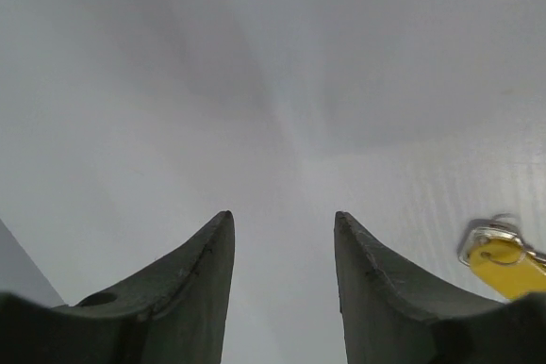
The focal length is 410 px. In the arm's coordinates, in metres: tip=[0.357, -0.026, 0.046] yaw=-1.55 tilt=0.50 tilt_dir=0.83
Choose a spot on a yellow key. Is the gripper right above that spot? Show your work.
Yellow key: at (504, 264)
Going straight down, the gripper lands at: (314, 174)
Error right in the image ≈ 0.082 m
Error up in the image ≈ -0.025 m
Image right, in the arm's axes = (cos(yaw), sin(yaw)) = (cos(-1.55), sin(-1.55)) = (0.021, -1.000)
Image up, in the arm's axes = (-sin(yaw), cos(yaw)) = (1.000, 0.021)
Move = error right × image right + error up × image up = 0.082 × (0.021, -1.000) + (-0.025) × (1.000, 0.021) = (-0.023, -0.083) m
New position = tip + move = (0.357, -0.026) + (-0.023, -0.083) = (0.334, -0.109) m
Length of the move = √((-0.023)² + (-0.083)²) = 0.086 m
Lined up (within 0.02 m)? 0.086 ≥ 0.02, so no
